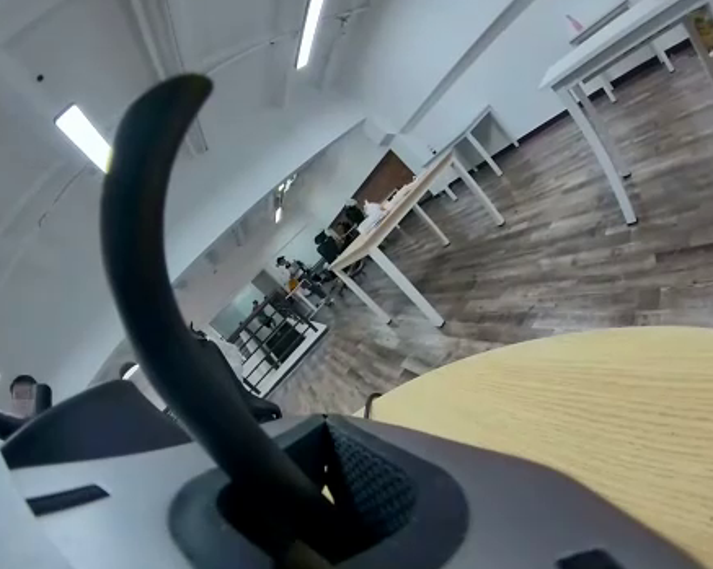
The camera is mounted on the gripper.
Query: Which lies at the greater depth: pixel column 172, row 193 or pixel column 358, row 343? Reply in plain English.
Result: Looks like pixel column 172, row 193.
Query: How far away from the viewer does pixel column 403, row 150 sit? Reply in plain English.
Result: Pixel column 403, row 150 sits about 466 cm away.
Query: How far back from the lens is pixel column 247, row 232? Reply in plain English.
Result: It's roughly 480 cm from the lens.
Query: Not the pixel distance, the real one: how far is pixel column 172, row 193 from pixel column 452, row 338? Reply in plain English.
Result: Close to 408 cm.
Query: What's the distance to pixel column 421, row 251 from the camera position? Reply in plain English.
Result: It's roughly 312 cm from the lens.
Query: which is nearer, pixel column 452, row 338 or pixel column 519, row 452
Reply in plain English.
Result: Pixel column 519, row 452 sits closer.
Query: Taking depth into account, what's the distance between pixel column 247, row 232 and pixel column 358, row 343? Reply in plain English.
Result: It comes to 373 cm.
